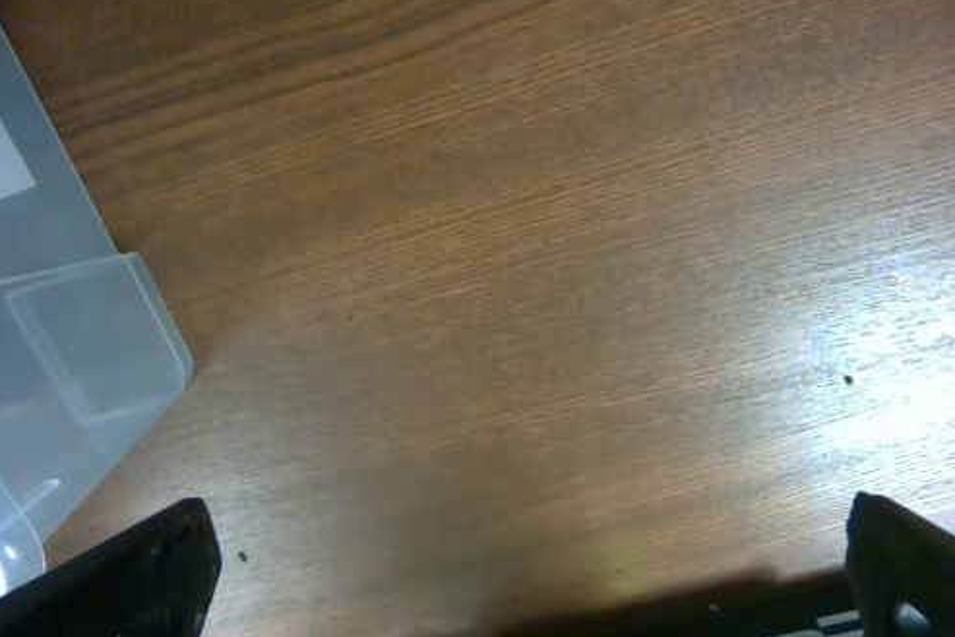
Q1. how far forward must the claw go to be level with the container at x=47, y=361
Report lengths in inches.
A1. 8 in

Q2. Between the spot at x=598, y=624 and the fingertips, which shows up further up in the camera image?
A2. the fingertips

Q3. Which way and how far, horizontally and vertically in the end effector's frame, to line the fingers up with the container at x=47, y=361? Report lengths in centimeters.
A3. left: 23 cm; down: 8 cm

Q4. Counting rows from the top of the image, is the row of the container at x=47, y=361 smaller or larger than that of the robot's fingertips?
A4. smaller

